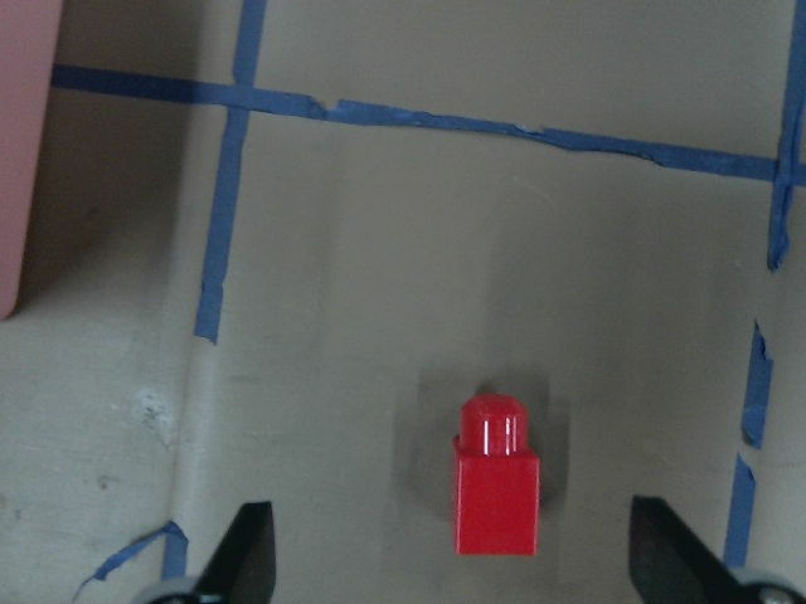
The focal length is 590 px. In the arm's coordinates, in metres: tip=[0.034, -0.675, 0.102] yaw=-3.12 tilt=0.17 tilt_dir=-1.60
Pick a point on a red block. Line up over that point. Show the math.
Red block: pixel (496, 502)
Spot straight below the gripper: (432, 449)
Error right in the picture ~ 0.022 m
Error up in the picture ~ -0.014 m
Picture right, in the arm's axes = (cos(yaw), sin(yaw)) = (cos(-3.12), sin(-3.12)) = (-1.000, -0.022)
Picture up, in the arm's axes = (-sin(yaw), cos(yaw)) = (0.022, -1.000)
Move = error right * picture right + error up * picture up = 0.022 * (-1.000, -0.022) + (-0.014) * (0.022, -1.000) = (-0.022, 0.014) m
Target = tip + move = (0.034, -0.675) + (-0.022, 0.014) = (0.012, -0.661) m
Length of the move = sqrt((-0.022)**2 + 0.014**2) = 0.026 m
Lined up to begin with (within 0.02 m)? 0.026 >= 0.02, so no
